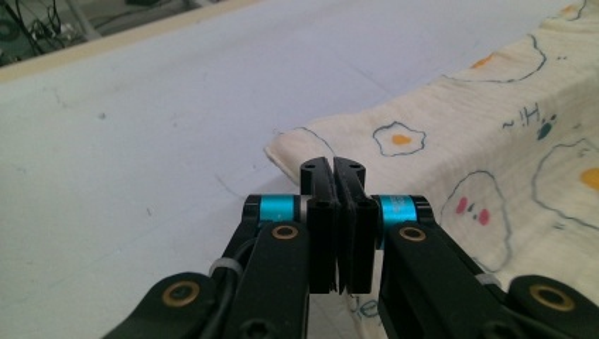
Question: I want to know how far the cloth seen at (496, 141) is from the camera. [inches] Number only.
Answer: 6.1

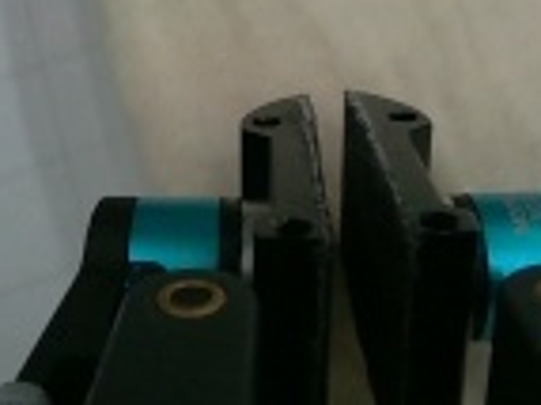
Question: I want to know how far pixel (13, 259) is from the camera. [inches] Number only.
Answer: 5.1

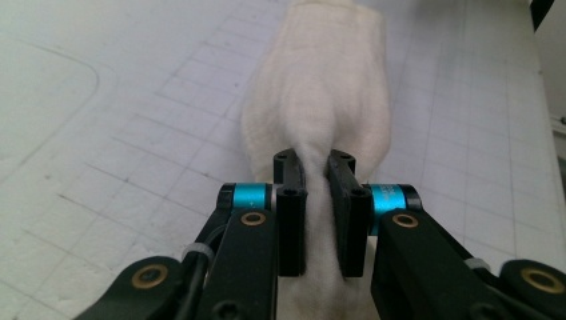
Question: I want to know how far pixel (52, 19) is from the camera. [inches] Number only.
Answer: 8.7

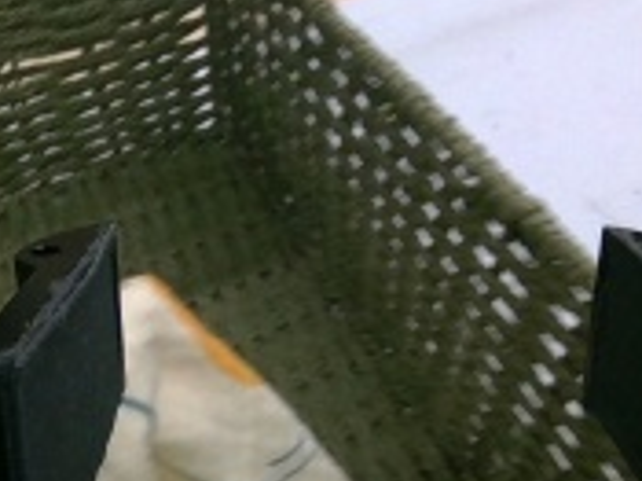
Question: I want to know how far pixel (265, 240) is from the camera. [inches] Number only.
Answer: 12.7

